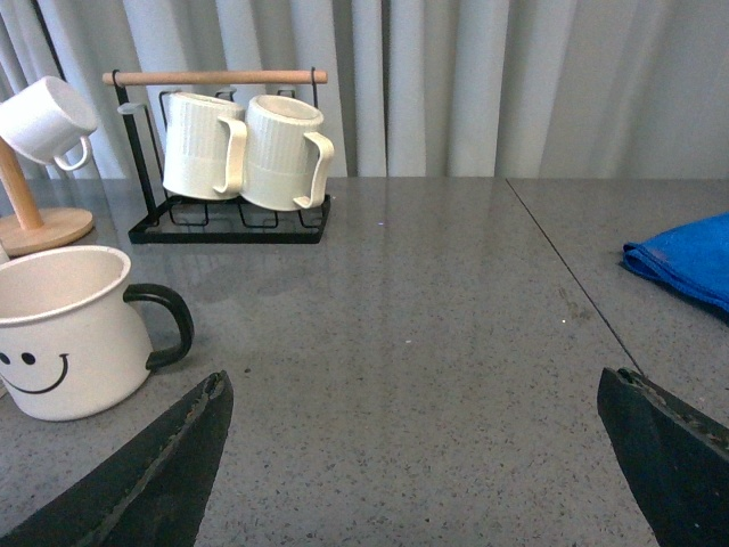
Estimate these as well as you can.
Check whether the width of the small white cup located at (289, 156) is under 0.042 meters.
no
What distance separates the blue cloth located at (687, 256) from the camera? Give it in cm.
Looks like 42.3 centimeters.
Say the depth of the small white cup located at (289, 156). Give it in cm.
Its depth is about 43.6 centimeters.
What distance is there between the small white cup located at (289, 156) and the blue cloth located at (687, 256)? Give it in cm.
The distance is about 38.9 centimeters.
